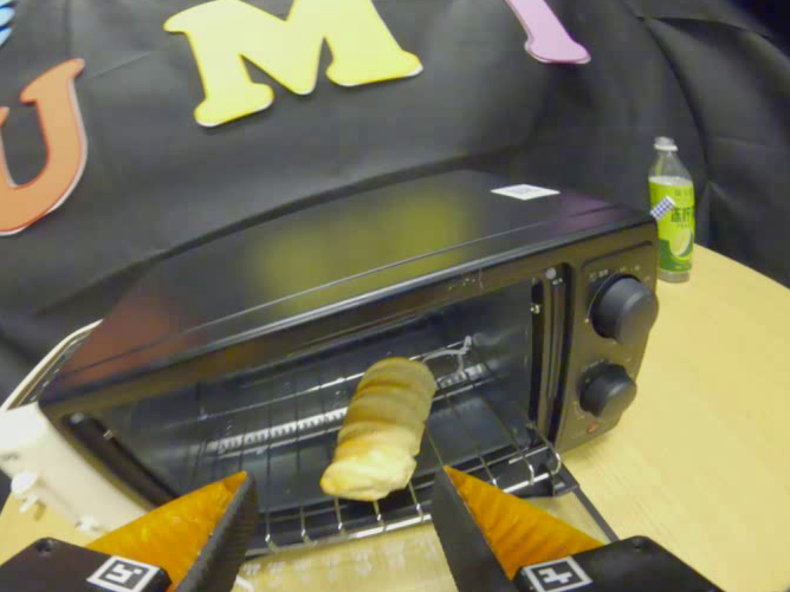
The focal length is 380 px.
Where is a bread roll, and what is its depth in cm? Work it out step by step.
Location: (382, 428)
Edges: (344, 417), (420, 445)
Size in pixels = √((420 - 344)² + (445 - 417)²) = 81 px
True size ≈ 4.1 cm
Distance from the camera = focal length · true size / size in pixels = 380 · 4.1 / 81 = 19.2 cm
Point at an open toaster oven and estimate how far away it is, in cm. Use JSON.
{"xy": [340, 301], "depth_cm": 13.1}
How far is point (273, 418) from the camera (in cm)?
28.5
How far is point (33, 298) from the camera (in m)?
0.448
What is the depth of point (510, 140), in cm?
48.4
